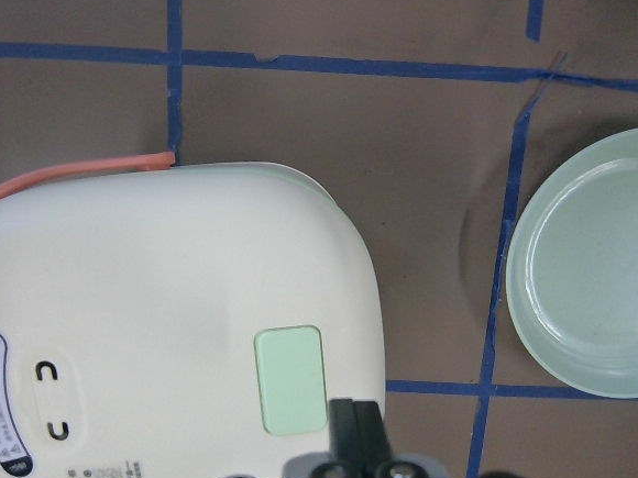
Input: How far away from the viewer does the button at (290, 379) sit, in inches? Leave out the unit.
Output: 7.8
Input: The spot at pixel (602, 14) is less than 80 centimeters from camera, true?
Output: Yes
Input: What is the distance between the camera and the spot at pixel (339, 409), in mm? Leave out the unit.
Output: 151
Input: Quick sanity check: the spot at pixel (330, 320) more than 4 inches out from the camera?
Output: Yes
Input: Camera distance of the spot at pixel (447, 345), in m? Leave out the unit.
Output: 0.399
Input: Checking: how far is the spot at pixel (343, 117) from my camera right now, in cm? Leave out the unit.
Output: 36.5
